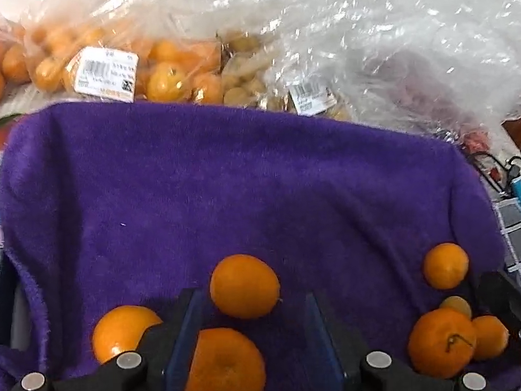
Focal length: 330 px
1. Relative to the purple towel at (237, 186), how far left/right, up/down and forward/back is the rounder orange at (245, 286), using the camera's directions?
right by 0.6 cm, down by 5.2 cm, back by 6.0 cm
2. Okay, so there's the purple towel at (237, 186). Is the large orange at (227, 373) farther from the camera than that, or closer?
closer
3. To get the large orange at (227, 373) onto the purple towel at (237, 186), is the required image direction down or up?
up
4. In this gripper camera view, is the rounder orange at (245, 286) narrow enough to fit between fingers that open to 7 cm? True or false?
true
